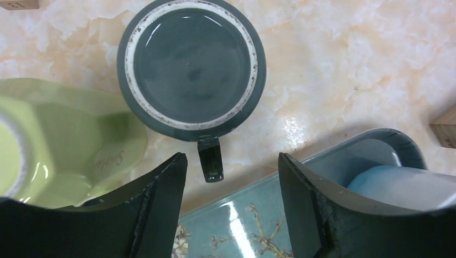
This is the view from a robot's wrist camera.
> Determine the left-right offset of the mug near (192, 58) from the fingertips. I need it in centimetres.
left by 2.1 centimetres
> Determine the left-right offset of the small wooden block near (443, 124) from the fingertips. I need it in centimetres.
right by 20.4 centimetres
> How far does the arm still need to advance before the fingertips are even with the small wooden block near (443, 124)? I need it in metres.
0.065 metres
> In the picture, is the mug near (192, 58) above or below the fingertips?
above
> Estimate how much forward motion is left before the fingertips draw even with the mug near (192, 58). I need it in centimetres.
2.8 centimetres
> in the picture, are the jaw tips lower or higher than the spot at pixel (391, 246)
higher
